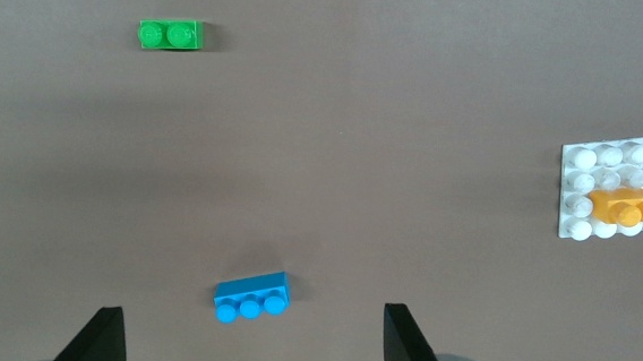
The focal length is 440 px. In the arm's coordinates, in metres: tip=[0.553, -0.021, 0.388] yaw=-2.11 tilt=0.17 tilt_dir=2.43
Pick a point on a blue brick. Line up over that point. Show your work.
Blue brick: at (251, 295)
Where the gripper would land: (284, 116)
Error right in the image: about -0.048 m
Error up in the image: about -0.230 m
Image right, in the arm's axes = (cos(yaw), sin(yaw)) = (cos(-2.11), sin(-2.11)) = (-0.513, -0.858)
Image up, in the arm's axes = (-sin(yaw), cos(yaw)) = (0.858, -0.513)
Move = error right * image right + error up * image up = -0.048 * (-0.513, -0.858) + (-0.230) * (0.858, -0.513) = (-0.173, 0.159) m
Goal = tip + move = (0.553, -0.021) + (-0.173, 0.159) = (0.380, 0.138) m
Length of the move = sqrt((-0.173)^2 + 0.159^2) = 0.235 m
Lined up before the move (within 0.02 m)? 0.235 >= 0.02, so no
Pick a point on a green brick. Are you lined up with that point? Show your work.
Green brick: at (156, 34)
Where the gripper would land: (284, 116)
Error right in the image: about -0.136 m
Error up in the image: about 0.102 m
Image right, in the arm's axes = (cos(yaw), sin(yaw)) = (cos(-2.11), sin(-2.11)) = (-0.513, -0.858)
Image up, in the arm's axes = (-sin(yaw), cos(yaw)) = (0.858, -0.513)
Move = error right * image right + error up * image up = -0.136 * (-0.513, -0.858) + 0.102 * (0.858, -0.513) = (0.157, 0.064) m
Goal = tip + move = (0.553, -0.021) + (0.157, 0.064) = (0.710, 0.043) m
Length of the move = sqrt(0.157^2 + 0.064^2) = 0.170 m
Lined up (within 0.02 m)? 0.170 >= 0.02, so no
